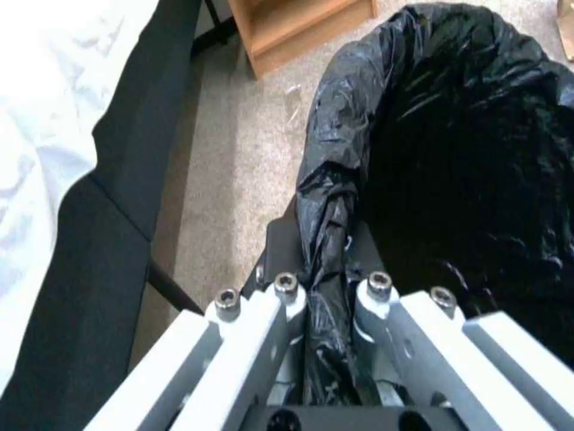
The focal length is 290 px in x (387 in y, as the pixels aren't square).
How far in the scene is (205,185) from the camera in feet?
2.552

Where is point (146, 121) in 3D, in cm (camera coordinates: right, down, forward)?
(-22.6, -11.5, 46.8)

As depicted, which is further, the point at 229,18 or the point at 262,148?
the point at 229,18

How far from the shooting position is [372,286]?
88 mm

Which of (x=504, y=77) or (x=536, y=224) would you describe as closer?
(x=504, y=77)

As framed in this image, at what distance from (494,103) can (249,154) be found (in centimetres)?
64.9

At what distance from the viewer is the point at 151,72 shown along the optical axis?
511 millimetres

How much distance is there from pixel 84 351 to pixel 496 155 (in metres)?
0.364

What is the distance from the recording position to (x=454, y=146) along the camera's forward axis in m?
0.185

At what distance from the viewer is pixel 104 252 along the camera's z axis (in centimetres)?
32.7

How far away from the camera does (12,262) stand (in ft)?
0.630

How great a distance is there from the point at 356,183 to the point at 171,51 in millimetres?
625

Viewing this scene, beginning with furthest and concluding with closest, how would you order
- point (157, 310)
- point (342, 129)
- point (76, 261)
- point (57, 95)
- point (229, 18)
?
point (229, 18)
point (157, 310)
point (76, 261)
point (57, 95)
point (342, 129)

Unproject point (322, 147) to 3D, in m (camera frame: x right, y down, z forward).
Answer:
(0.014, -0.020, 0.115)

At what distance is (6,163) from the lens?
0.630 ft

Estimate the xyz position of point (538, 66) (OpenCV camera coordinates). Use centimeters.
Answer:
(13.7, -6.2, 15.9)

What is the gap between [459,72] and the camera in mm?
160

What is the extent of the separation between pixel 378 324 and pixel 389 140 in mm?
109

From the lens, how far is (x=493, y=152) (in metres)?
0.185

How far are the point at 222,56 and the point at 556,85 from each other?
114.7 cm

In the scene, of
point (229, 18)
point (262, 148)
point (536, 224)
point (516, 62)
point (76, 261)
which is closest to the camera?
point (516, 62)

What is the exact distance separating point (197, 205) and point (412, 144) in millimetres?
647

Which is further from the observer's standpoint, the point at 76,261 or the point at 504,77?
the point at 76,261
